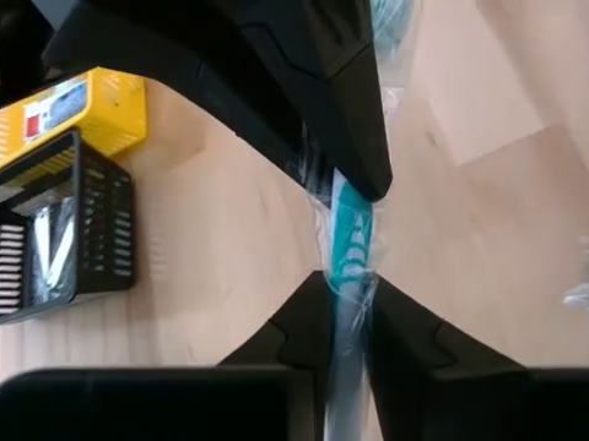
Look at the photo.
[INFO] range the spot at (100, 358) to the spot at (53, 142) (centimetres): 15
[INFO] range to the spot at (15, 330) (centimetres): 33
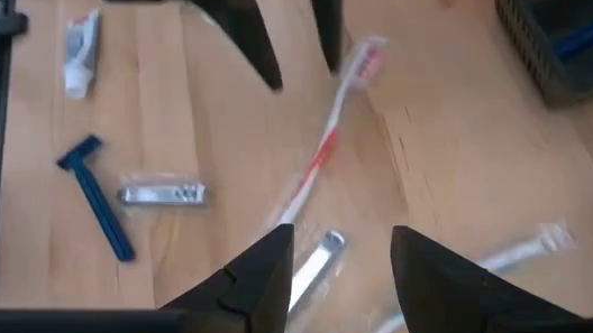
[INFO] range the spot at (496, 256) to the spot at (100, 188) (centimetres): 28
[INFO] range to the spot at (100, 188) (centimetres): 29
